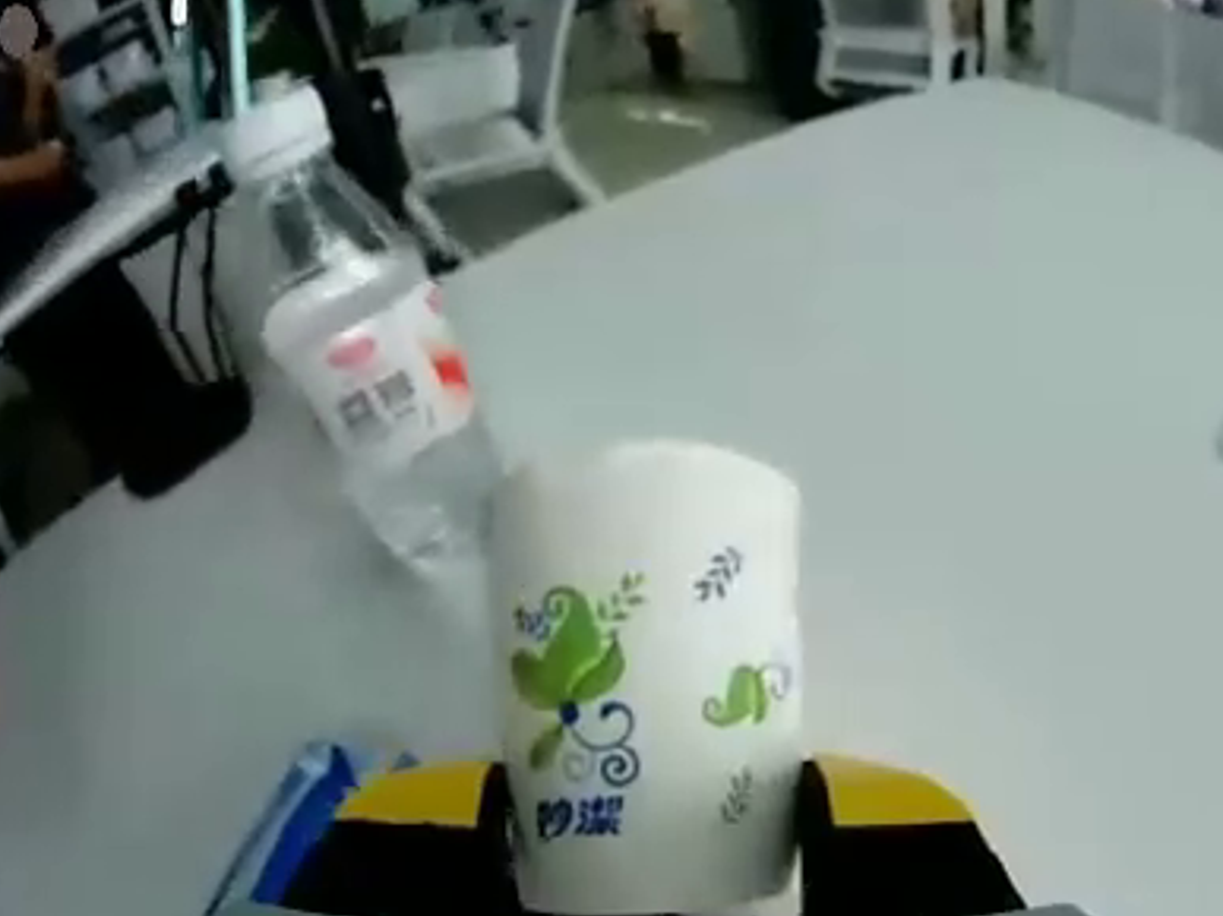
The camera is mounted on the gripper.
the paper cup located at (639, 560), width
Use cm.
5.2 cm
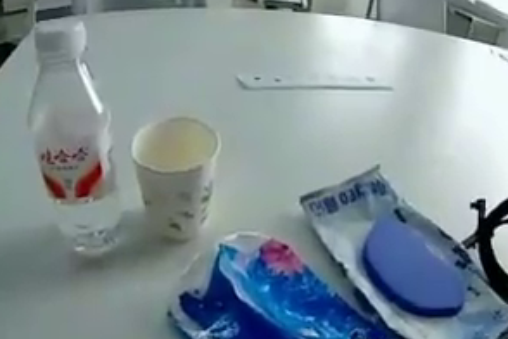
the white paper cup located at (175, 151), width
Use cm.
5.4 cm
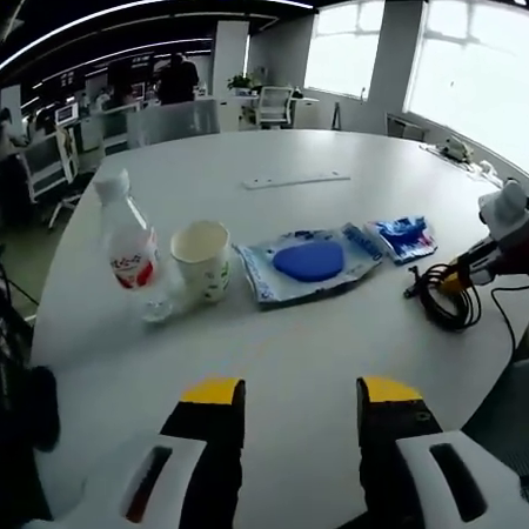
the blue disc located at (310, 261), width
Use cm.
10.2 cm
